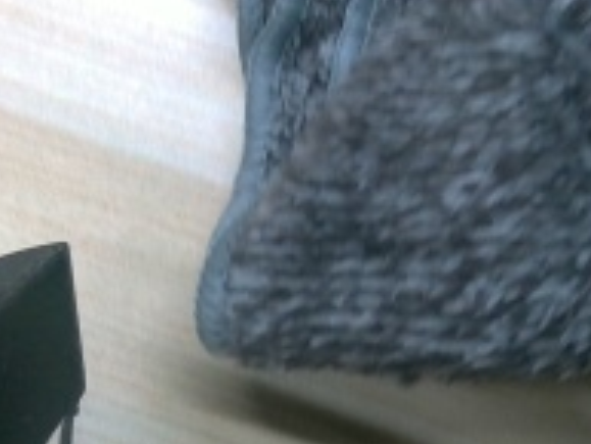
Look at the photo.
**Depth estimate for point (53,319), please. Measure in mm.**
It's roughly 82 mm from the lens.

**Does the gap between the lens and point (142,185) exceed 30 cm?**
no

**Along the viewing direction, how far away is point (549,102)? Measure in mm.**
Its depth is about 92 mm.

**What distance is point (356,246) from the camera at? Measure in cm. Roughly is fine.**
Roughly 10 cm.

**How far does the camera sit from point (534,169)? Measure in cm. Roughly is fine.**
Roughly 9 cm.

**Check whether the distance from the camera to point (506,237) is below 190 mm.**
yes

